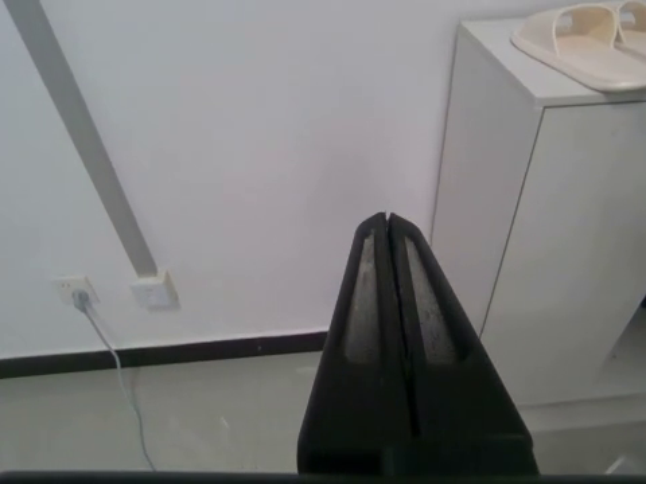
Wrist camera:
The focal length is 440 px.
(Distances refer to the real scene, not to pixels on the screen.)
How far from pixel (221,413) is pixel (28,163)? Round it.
54 cm
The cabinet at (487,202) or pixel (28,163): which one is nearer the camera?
The nearer one is the cabinet at (487,202).
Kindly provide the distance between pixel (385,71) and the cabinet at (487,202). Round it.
They're about 23 cm apart.
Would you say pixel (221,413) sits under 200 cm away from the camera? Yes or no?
Yes
